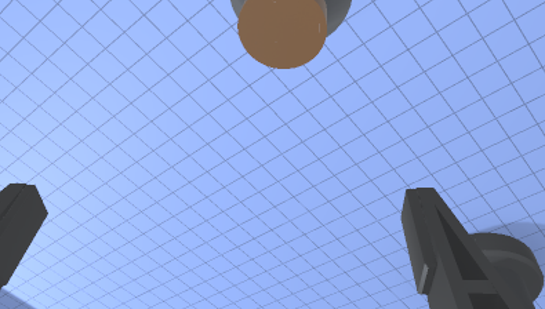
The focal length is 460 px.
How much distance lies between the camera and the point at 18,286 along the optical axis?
0.49 m

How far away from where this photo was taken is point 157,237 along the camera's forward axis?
0.42 metres

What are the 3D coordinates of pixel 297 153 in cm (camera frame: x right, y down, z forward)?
(1.9, -0.2, 34.0)

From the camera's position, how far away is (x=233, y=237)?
16.05 inches

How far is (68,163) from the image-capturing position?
1.219ft

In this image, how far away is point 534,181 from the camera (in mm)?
333

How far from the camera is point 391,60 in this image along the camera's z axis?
0.28 metres

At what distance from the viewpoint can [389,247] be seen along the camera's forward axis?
0.40 metres

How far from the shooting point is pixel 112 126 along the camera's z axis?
0.34m

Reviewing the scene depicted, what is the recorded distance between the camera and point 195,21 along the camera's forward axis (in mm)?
280
